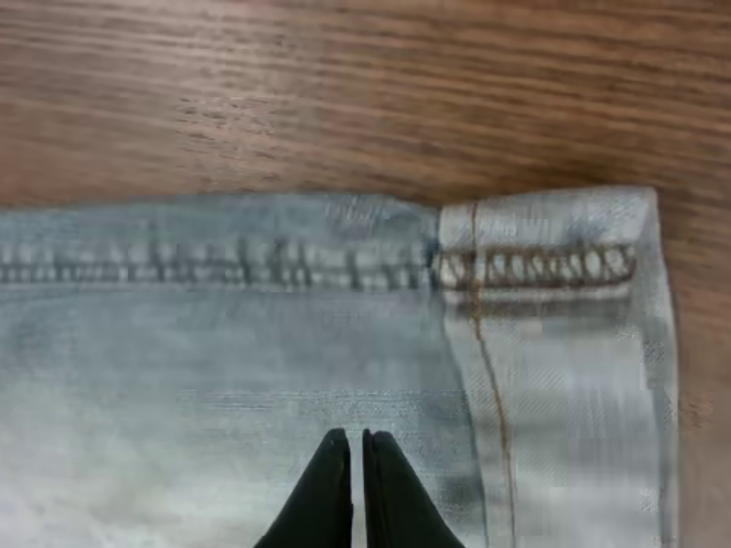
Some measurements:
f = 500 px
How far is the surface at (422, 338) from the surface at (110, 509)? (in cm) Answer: 12.8 cm
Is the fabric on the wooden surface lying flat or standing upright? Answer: Lying flat.
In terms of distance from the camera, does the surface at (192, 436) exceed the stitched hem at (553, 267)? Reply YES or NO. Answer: YES
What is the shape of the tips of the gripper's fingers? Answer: The tips are narrow and pointed.
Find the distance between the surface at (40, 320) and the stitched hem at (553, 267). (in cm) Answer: 14.1 cm
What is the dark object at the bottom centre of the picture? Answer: It is a pair of dark, pointed gripper fingers.
